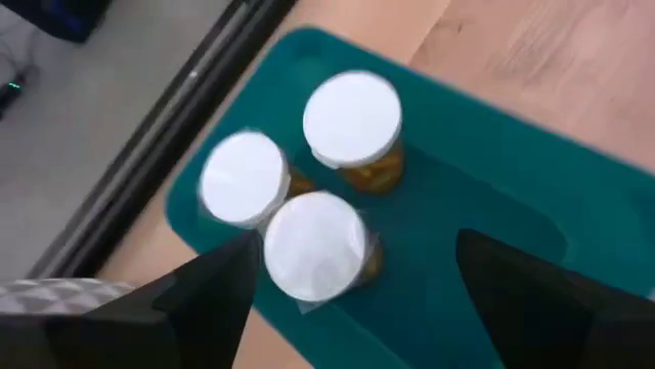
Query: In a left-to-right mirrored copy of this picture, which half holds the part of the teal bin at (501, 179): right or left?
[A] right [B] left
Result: [B]
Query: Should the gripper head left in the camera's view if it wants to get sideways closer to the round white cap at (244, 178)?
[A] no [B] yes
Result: [B]
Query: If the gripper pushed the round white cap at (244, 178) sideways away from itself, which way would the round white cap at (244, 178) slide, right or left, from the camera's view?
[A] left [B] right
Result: [A]
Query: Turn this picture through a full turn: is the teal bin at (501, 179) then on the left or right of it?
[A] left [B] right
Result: [B]
